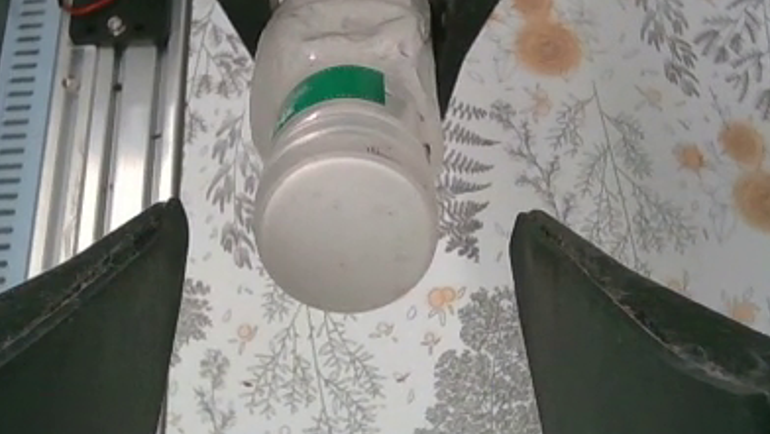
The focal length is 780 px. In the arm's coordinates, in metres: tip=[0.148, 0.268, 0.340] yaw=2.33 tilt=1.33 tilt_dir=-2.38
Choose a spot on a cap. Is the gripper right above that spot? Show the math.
Cap: at (350, 228)
Going straight down, the gripper lands at: (348, 249)
Offset right in the picture ~ 0.001 m
Offset up in the picture ~ 0.004 m
Picture right, in the arm's axes = (cos(yaw), sin(yaw)) = (cos(2.33), sin(2.33)) = (-0.688, 0.725)
Picture up, in the arm's axes = (-sin(yaw), cos(yaw)) = (-0.725, -0.688)
Move = offset right * picture right + offset up * picture up = 0.001 * (-0.688, 0.725) + 0.004 * (-0.725, -0.688) = (-0.004, -0.002) m
Goal = tip + move = (0.148, 0.268) + (-0.004, -0.002) = (0.144, 0.266) m
Distance to move = sqrt((-0.004)**2 + (-0.002)**2) = 0.004 m
Lined up (within 0.02 m)? 0.004 < 0.02, so yes
